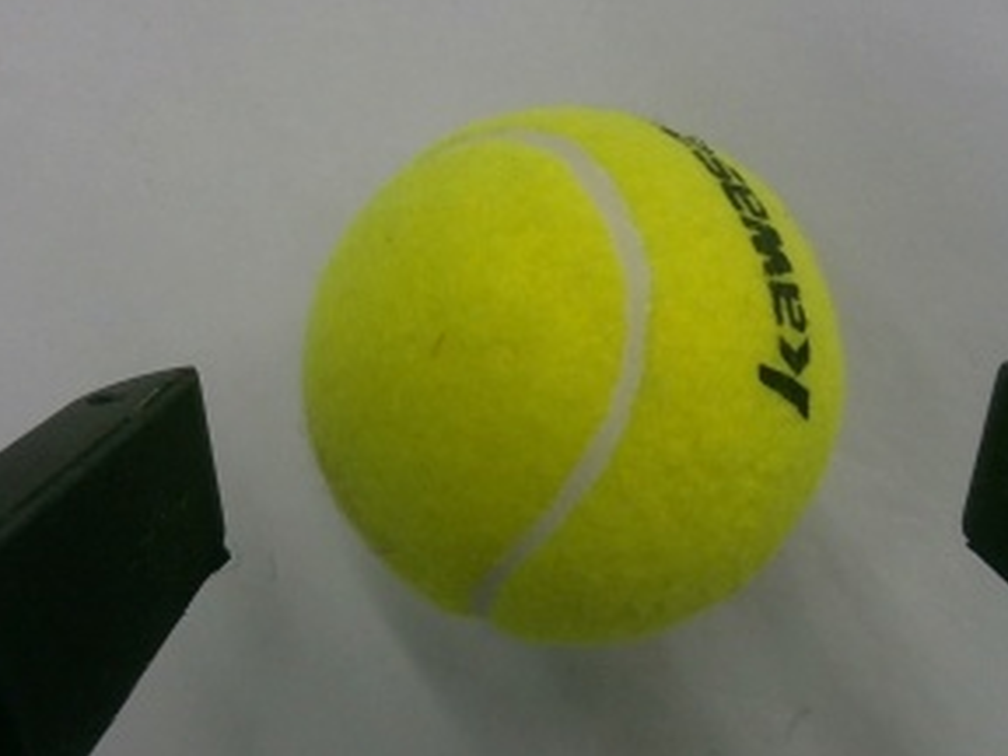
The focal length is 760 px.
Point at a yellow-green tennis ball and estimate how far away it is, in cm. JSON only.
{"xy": [572, 383], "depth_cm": 7.1}
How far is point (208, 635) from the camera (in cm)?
12.7
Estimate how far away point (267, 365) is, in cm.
13.3
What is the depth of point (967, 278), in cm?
13.6
